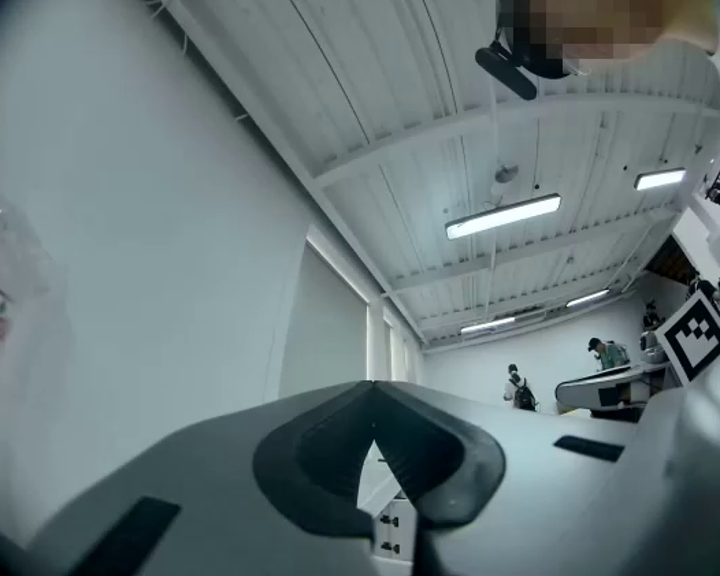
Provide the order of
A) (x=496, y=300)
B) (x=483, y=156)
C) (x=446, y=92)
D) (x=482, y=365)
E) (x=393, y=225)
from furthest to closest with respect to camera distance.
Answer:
(x=482, y=365), (x=496, y=300), (x=393, y=225), (x=483, y=156), (x=446, y=92)

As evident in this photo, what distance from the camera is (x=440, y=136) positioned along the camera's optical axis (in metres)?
1.162

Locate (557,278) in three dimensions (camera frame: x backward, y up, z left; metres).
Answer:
(-2.992, 0.145, -3.835)

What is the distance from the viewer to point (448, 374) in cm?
459.0

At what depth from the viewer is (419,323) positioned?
14.260 feet

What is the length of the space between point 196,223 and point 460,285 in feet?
11.258

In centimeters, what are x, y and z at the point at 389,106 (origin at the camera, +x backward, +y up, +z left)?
(-116.9, 131.5, -18.7)

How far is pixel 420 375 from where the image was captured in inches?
173.37

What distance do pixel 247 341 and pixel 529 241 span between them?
3.285m

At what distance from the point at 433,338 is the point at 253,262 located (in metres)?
4.769

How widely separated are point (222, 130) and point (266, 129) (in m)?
0.309

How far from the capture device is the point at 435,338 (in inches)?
194.34

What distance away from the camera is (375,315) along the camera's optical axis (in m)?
2.897

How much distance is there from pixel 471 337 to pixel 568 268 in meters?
2.675

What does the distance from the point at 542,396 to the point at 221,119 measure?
6548 mm

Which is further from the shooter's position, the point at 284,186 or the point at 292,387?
the point at 284,186

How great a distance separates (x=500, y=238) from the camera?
2.264 metres

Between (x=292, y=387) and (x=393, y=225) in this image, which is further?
(x=393, y=225)

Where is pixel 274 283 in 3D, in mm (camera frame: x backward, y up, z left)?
(-1214, 22, 519)

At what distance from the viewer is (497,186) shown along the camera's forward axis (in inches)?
52.42

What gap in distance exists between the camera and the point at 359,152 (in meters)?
1.395

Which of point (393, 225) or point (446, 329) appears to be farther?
point (446, 329)

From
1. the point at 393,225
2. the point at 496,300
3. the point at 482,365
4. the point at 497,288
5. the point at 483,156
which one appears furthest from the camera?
the point at 482,365
